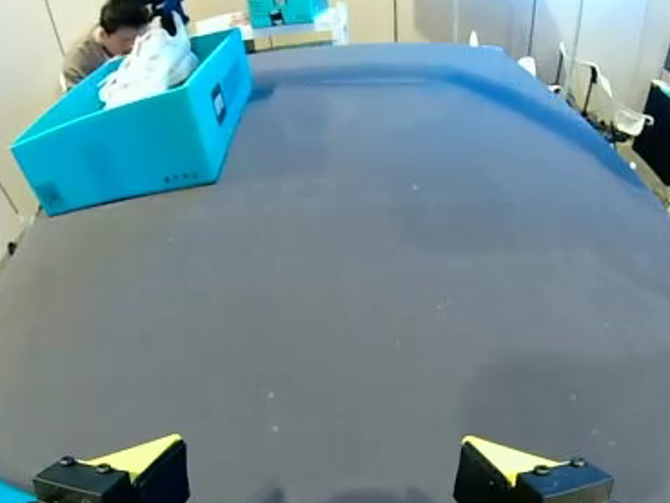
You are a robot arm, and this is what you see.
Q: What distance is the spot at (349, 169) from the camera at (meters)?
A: Maybe 0.479 meters.
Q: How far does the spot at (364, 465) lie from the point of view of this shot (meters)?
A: That's 0.229 meters.
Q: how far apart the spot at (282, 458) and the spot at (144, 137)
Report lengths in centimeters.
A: They're about 39.6 centimeters apart.
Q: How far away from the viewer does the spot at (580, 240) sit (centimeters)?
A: 37.0 centimeters or so.
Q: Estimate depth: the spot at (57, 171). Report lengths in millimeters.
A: The spot at (57, 171) sits about 434 millimeters away.
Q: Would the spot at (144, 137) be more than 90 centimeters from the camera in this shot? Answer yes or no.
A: No
